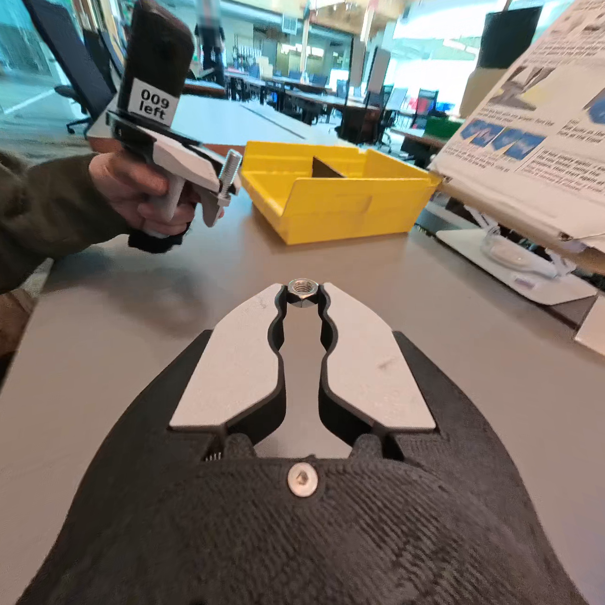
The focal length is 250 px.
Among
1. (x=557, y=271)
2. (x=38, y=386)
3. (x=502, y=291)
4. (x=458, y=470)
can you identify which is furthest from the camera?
(x=557, y=271)

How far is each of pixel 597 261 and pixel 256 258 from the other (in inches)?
15.68

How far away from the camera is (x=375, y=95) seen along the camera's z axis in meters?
3.02

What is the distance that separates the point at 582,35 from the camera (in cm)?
33.4

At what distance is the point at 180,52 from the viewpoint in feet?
0.72

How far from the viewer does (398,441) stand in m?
0.06

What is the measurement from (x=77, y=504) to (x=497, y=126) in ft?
1.85

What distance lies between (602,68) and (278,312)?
51.3 cm

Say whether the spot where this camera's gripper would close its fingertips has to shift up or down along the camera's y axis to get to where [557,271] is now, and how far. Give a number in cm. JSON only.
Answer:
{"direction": "up", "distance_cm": 4.5}

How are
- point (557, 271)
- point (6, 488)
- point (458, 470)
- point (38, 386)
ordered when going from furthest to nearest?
1. point (557, 271)
2. point (38, 386)
3. point (6, 488)
4. point (458, 470)

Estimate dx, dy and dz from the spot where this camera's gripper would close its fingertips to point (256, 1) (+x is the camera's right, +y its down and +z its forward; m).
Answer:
(-0.880, -5.762, 4.725)

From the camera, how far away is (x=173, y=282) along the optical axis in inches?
11.69

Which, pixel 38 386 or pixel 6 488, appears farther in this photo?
pixel 38 386

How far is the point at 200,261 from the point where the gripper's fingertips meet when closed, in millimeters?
239

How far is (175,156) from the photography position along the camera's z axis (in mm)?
179

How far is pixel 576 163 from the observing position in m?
0.30

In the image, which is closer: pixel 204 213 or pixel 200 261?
pixel 204 213

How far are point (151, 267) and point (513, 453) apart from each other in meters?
0.40

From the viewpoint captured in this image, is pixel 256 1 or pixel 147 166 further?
pixel 256 1

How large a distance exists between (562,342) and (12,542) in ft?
1.66

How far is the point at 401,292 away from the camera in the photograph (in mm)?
342

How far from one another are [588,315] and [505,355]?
20.3 cm

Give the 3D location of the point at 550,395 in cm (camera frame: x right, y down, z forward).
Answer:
(24.2, 9.0, 24.7)

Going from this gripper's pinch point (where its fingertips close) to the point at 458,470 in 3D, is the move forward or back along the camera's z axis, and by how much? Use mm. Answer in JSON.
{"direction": "back", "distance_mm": 89}

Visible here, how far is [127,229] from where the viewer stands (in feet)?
0.88

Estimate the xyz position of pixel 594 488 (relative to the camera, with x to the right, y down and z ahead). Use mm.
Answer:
(215, 137, 187)

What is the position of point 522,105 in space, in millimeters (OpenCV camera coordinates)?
(316, -282, 364)
